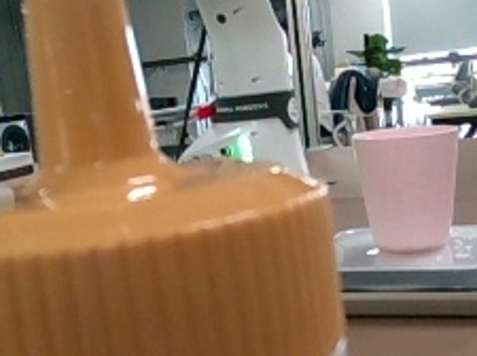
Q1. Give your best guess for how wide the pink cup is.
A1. About 64 millimetres, judging by the image.

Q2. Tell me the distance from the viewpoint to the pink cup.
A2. It's about 564 millimetres away.

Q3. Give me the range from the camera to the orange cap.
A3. Estimated at 91 millimetres.

